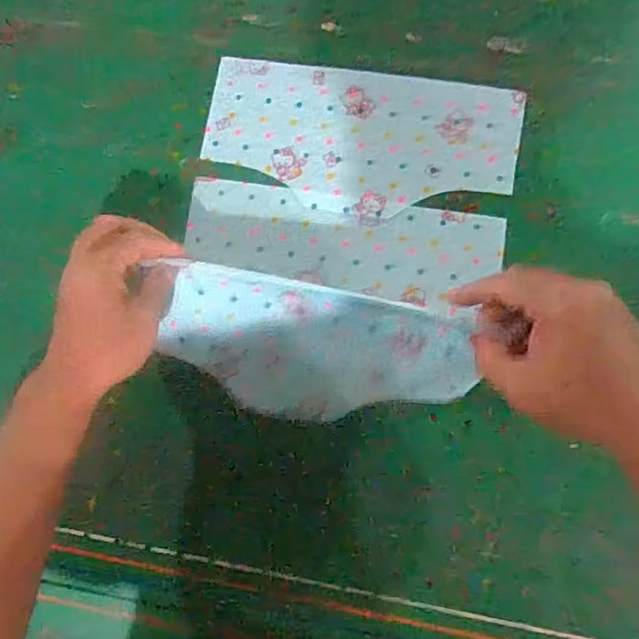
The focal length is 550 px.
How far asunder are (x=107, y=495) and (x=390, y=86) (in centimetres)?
46.2

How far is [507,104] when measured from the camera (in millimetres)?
566

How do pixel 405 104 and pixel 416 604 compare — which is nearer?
pixel 416 604

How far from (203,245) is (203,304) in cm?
7.7

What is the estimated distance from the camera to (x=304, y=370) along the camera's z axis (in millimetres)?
481

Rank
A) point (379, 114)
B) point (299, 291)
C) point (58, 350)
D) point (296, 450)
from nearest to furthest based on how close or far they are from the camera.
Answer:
1. point (58, 350)
2. point (299, 291)
3. point (296, 450)
4. point (379, 114)

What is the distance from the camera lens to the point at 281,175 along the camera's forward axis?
0.535 meters

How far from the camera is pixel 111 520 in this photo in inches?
18.26

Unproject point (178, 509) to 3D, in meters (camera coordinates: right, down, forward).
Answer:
(-0.133, 0.178, 0.490)

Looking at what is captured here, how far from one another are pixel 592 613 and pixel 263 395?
317 millimetres

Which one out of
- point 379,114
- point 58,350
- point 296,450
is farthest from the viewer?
point 379,114

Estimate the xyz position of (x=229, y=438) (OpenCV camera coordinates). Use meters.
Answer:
(-0.086, 0.111, 0.502)

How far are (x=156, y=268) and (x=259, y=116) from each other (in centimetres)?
20.4

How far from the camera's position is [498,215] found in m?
0.550

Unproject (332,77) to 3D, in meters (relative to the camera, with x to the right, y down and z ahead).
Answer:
(0.006, -0.228, 0.554)

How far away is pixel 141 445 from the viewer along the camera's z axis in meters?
0.480

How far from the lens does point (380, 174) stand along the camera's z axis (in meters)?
0.541

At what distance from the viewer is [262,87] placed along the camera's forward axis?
544mm

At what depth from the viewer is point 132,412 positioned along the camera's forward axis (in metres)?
0.477

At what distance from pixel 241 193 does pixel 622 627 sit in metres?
0.480

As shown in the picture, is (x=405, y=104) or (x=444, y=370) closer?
(x=444, y=370)

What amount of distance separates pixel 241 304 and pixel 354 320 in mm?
94
